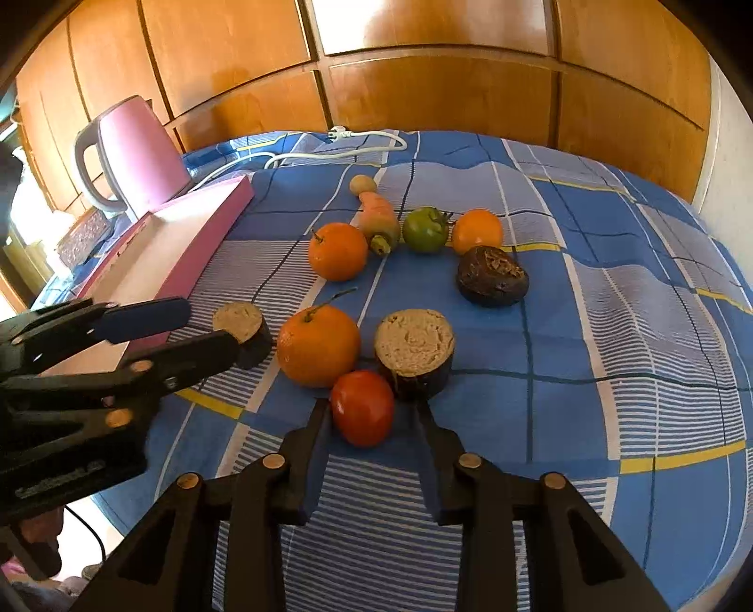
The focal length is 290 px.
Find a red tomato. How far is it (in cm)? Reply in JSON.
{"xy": [362, 407], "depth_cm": 10.3}
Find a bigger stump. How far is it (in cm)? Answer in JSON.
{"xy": [417, 351], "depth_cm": 11.3}
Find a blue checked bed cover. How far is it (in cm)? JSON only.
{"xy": [588, 292], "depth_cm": 14.8}
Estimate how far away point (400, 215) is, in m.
0.232
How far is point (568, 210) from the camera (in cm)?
21.3
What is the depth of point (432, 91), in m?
0.335
